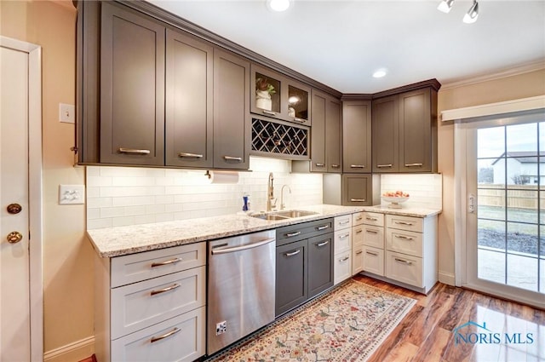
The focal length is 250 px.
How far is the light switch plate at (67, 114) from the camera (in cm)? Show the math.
Edge pixels: (66, 103), (66, 123)
Physical span ≈ 13.7 cm
Span in pixels = 123 − 103 = 20 px
Distance from the camera = focal length × physical span ÷ span in pixels = 250 × 13.7 ÷ 20 = 171.2 cm
